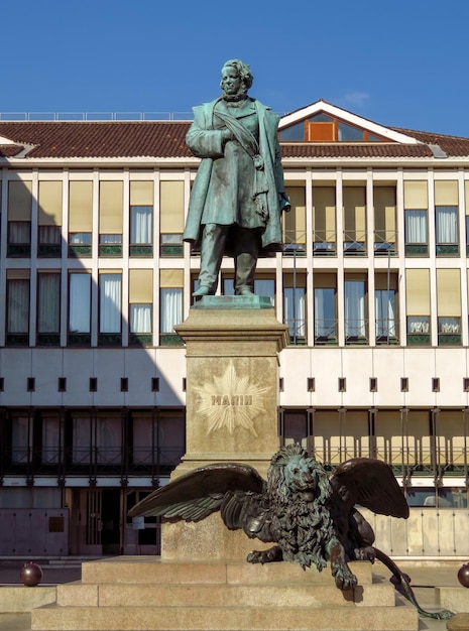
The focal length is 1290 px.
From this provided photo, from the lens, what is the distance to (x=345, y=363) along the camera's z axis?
54094 millimetres

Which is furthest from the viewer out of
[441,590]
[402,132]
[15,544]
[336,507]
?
[402,132]

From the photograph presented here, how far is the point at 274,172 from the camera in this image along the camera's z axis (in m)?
17.0

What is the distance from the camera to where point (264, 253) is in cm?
1755

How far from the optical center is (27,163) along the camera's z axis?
181ft

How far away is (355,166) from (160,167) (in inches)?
328

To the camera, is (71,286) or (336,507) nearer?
(336,507)

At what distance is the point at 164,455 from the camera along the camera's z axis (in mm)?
54531

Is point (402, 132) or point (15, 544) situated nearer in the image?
point (15, 544)

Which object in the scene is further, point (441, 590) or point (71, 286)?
point (71, 286)

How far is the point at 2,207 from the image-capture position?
2188 inches

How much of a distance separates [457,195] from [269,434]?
41442 millimetres

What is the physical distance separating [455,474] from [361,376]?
5.60m

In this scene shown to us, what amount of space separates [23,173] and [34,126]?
27.7 feet

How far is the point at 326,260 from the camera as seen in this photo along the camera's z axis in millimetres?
55375

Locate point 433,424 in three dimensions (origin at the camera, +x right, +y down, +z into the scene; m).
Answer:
(8.32, 4.58, 54.12)

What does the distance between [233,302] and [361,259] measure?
39365 millimetres

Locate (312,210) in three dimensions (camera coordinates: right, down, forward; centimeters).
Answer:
(335, -455, 5584)

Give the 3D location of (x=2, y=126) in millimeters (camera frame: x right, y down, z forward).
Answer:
(-11434, -9321, 63719)

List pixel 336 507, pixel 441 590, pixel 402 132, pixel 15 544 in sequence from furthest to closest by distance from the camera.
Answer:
1. pixel 402 132
2. pixel 15 544
3. pixel 441 590
4. pixel 336 507

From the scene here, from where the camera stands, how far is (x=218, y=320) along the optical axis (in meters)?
16.2

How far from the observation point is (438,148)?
57.3 metres

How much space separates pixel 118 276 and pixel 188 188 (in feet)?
15.8
